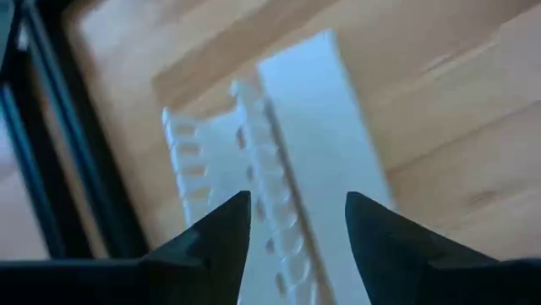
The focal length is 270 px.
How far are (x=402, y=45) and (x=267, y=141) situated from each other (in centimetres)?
9.9

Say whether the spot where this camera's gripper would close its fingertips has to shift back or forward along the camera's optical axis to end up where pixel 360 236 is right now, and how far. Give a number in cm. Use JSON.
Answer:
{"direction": "back", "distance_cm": 2.1}

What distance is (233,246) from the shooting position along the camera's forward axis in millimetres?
78

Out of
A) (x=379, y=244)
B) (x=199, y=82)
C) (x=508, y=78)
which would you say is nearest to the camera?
(x=379, y=244)

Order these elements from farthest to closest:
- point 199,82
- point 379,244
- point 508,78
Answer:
point 199,82 → point 508,78 → point 379,244

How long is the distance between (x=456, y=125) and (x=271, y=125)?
0.107 metres

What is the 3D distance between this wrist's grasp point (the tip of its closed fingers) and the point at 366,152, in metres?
0.071

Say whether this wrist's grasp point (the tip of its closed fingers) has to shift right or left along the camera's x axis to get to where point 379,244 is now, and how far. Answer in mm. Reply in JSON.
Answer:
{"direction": "right", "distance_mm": 20}

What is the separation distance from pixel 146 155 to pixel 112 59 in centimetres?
8.4

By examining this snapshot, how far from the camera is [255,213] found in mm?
182

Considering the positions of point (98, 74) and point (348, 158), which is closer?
point (348, 158)

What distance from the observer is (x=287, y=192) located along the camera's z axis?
0.573 ft

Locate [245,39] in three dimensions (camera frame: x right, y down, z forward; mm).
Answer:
(-19, -79, 188)

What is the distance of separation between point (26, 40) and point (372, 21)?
28.4 centimetres

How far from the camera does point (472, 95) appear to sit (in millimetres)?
150

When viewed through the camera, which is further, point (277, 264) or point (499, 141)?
point (277, 264)

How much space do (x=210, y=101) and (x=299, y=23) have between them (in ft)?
0.261

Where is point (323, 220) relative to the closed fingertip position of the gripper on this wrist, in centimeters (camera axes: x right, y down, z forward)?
(2.1, 2.1, 5.7)

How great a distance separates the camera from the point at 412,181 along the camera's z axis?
15.8 centimetres

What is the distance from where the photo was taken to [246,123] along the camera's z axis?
0.178 meters

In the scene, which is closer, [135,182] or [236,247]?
[236,247]

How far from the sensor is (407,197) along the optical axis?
159mm

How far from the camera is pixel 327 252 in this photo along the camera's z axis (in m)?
0.166

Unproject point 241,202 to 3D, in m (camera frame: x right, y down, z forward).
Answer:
(-0.011, 0.016, 0.093)

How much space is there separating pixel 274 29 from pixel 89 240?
22.4 centimetres

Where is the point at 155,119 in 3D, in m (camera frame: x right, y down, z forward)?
(-0.089, -0.027, 0.208)

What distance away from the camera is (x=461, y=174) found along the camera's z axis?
5.96 inches
